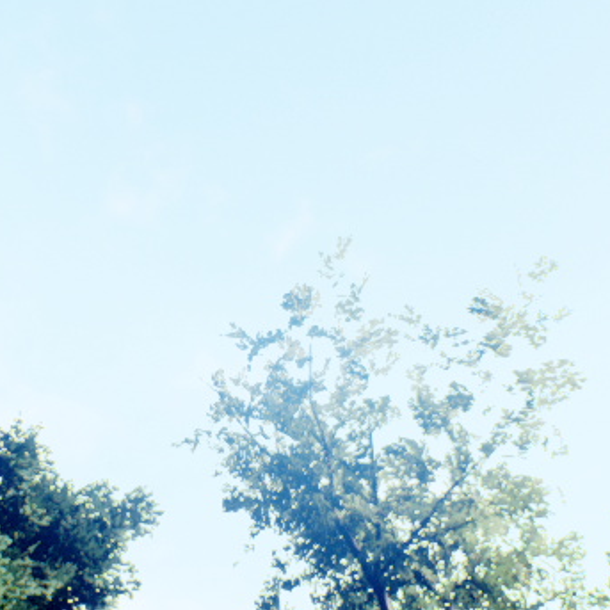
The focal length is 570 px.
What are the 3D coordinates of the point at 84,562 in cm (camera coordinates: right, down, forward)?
(-1917, 2268, 4595)

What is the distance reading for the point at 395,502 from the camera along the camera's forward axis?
63.5 ft

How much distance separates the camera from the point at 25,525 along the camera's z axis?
41.0 meters

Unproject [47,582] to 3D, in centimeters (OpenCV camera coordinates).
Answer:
(-1818, 1978, 3698)

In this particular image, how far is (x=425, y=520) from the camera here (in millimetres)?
18875

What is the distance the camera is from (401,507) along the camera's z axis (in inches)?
744

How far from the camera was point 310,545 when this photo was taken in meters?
22.2

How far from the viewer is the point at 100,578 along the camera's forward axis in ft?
134

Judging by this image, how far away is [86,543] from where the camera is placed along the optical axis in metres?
42.2

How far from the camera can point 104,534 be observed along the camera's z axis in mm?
43231

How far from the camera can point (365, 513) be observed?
732 inches

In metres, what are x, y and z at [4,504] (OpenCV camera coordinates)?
(-24.19, 16.31, 42.48)
